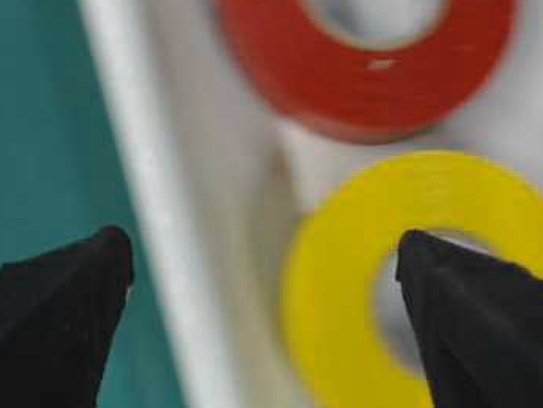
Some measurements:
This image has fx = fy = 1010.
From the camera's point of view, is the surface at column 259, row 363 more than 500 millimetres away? no
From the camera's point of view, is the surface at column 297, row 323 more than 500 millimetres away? no
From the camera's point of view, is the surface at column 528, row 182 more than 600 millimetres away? no
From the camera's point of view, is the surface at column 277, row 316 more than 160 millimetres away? yes
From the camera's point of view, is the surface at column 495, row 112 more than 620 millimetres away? no
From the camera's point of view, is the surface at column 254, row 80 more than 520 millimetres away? no
